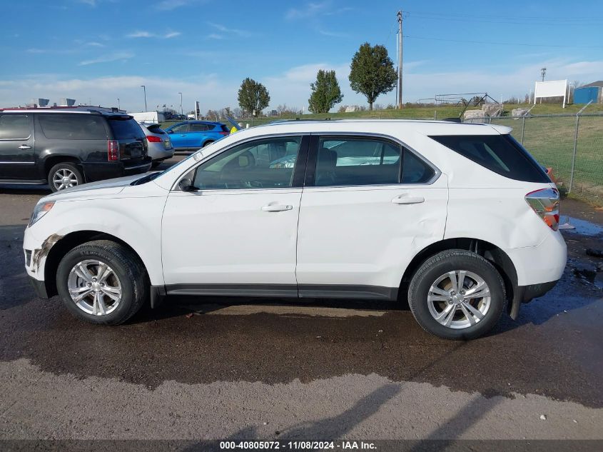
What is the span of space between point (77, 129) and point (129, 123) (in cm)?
115

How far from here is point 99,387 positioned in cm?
335

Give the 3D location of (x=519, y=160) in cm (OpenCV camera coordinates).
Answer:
(179, -54, 394)

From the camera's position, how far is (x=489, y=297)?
3916 millimetres

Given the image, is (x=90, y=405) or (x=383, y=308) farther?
(x=383, y=308)

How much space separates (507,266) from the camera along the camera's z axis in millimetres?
3916

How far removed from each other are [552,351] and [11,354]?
4.34m

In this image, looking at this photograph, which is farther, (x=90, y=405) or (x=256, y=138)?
(x=256, y=138)

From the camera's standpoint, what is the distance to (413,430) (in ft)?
9.43

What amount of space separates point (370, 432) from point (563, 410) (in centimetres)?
128

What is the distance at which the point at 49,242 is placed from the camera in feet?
13.8

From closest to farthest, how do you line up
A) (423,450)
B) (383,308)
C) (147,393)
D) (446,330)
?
(423,450), (147,393), (446,330), (383,308)

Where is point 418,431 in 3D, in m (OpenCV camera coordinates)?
(0.70, 1.23, 2.86)

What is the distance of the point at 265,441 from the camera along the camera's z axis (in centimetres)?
279

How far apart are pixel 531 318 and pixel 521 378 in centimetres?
121

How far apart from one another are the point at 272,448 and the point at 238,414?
15.4 inches

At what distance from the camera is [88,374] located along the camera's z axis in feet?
11.5

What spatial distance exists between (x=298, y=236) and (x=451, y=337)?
153 centimetres

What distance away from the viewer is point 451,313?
3.96 metres

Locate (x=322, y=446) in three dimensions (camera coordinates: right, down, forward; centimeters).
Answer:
(12, 126, 274)

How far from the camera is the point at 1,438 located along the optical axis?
110 inches

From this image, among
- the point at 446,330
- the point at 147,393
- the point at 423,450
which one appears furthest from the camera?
the point at 446,330
